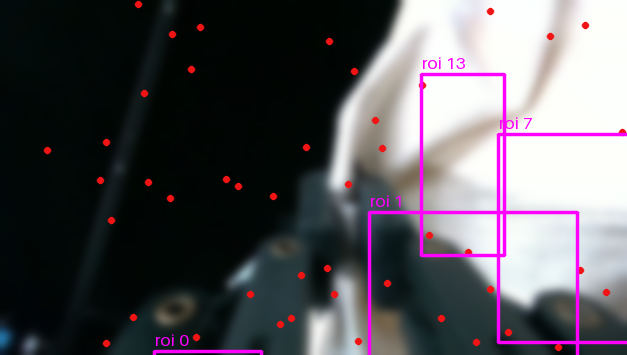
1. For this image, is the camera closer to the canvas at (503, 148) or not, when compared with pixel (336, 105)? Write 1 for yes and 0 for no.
1
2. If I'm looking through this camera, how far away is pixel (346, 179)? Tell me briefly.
I'd say 101 mm.
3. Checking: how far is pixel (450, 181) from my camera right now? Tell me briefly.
Pixel (450, 181) sits about 160 mm away.
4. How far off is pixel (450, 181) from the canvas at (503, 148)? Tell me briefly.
31 mm or so.
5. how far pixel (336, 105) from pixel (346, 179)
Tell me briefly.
1067 mm or so.
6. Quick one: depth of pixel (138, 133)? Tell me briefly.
About 995 mm.
